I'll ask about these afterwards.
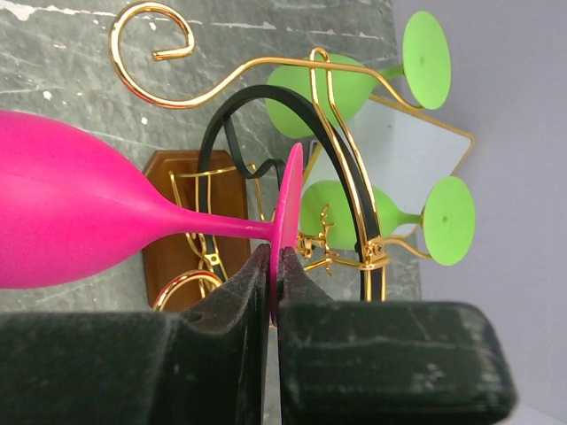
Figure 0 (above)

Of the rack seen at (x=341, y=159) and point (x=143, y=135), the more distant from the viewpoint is point (x=143, y=135).
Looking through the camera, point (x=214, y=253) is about 16.7 inches away.
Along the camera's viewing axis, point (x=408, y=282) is 27.5 inches out.
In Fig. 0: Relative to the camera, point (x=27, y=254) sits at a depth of 4.9 inches.
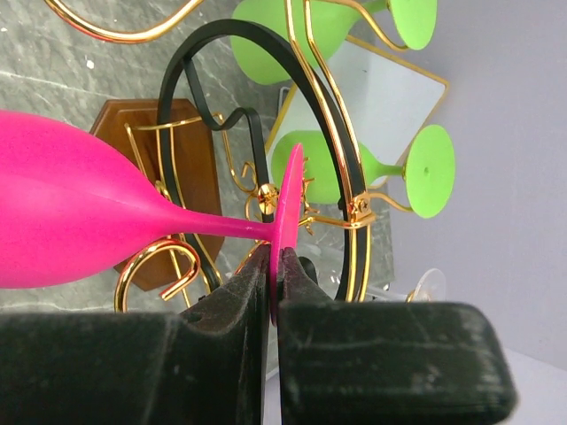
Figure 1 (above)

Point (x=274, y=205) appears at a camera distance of 10.1 inches.
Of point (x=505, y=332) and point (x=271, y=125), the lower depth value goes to point (x=271, y=125).
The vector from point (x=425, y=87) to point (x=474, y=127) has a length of 4.3 inches.
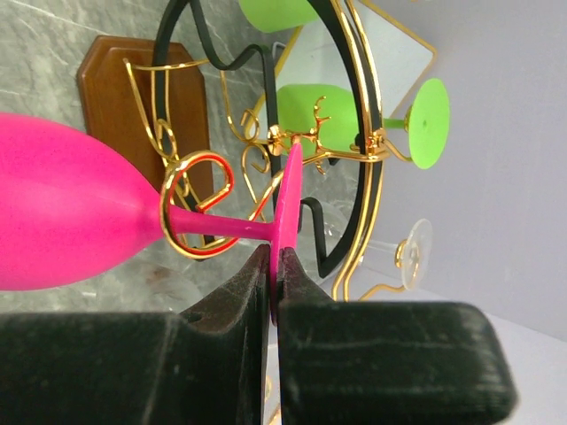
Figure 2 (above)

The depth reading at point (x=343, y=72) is 18.4 inches.
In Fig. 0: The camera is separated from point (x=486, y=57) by 21.0 inches.
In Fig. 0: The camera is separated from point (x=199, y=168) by 15.8 inches.
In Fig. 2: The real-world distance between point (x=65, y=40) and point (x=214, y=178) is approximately 8.6 inches.
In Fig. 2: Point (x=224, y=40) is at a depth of 17.3 inches.
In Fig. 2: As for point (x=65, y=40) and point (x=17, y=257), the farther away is point (x=65, y=40).
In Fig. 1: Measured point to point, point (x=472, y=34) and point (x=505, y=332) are 19.3 inches apart.
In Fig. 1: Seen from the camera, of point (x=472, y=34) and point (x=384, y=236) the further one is point (x=384, y=236).
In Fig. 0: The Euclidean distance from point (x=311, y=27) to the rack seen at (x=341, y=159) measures 16.2 inches.
